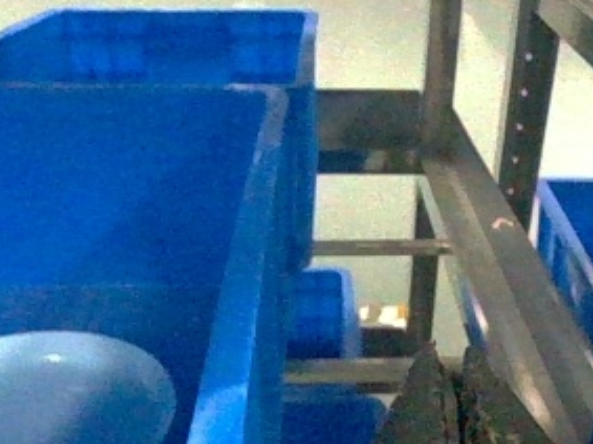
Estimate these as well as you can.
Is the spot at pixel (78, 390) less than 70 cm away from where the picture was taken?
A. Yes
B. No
A.
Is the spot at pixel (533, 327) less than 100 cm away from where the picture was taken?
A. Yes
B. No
A.
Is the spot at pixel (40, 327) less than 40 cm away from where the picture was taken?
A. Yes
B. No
B.
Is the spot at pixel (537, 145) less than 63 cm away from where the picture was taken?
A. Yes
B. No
B.
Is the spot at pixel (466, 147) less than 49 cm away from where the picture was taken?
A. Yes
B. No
B.
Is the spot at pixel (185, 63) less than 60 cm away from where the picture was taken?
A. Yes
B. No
B.
